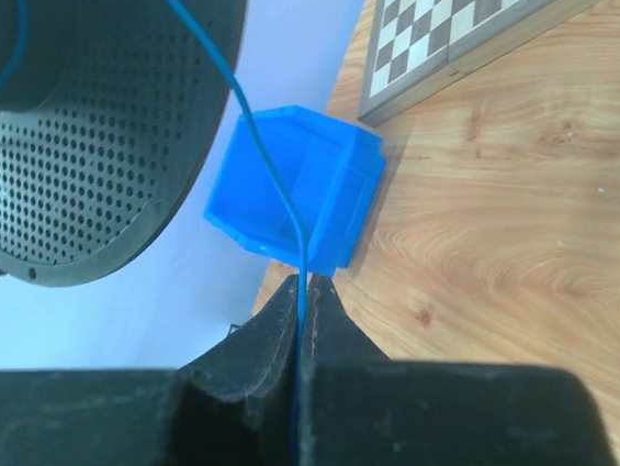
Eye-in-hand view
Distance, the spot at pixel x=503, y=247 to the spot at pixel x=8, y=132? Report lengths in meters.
Estimated: 0.301 meters.

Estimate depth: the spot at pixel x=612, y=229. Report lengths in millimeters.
Looks like 269 millimeters.

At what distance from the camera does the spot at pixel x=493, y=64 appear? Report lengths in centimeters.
The depth is 40.1 centimeters.

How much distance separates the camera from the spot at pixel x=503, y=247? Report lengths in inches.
13.2 inches or so.

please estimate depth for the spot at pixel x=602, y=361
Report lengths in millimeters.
The depth is 252 millimeters.

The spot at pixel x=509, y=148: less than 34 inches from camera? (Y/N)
Y

